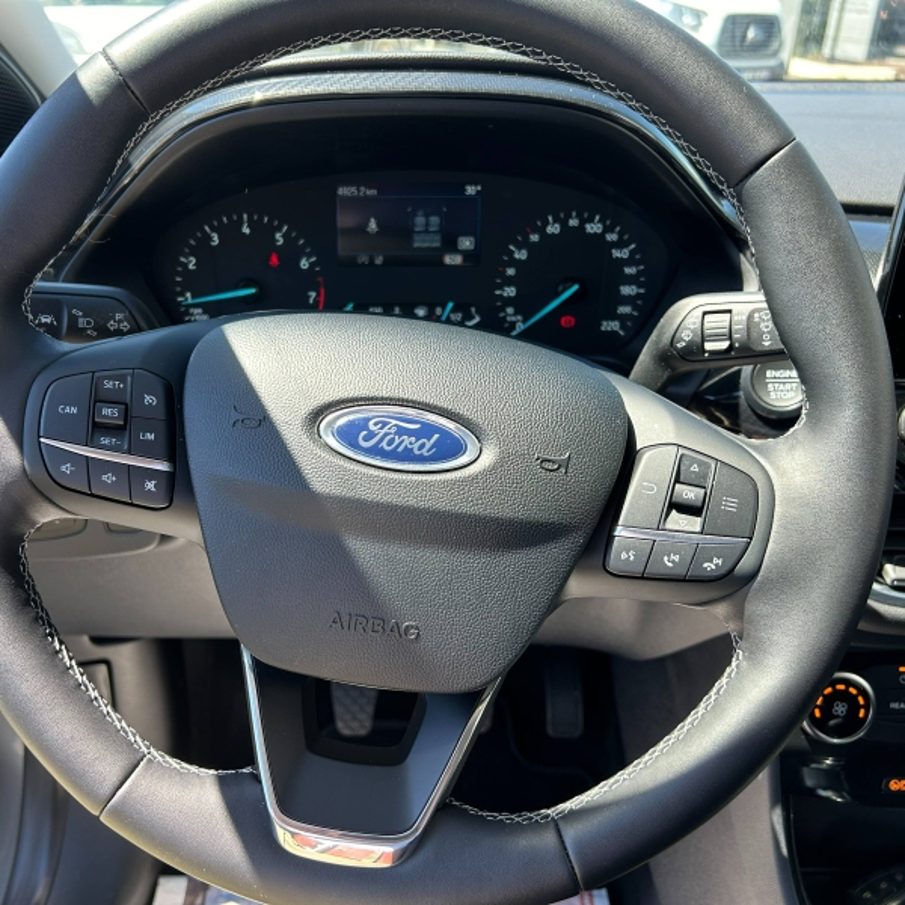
How long is the instrument cluster in reality?
roughly 29.4 centimeters
Does the chrome trim on steering wheel fit in 10 centimeters of space side to side?
yes
Quick check: width of the steering wheel spoke at pixel 356,762?
roughly 7.7 centimeters
Not the length, the width: how wide is the airbag cover?
roughly 15.6 centimeters
At what distance from the camera does the airbag cover appear?
roughly 61.1 centimeters
How far are the instrument cluster at pixel 423,258 and the chrome trim on steering wheel at pixel 337,837 from each other?
roughly 43.2 centimeters
closest to cam between the instrument cluster and the chrome trim on steering wheel?
the chrome trim on steering wheel
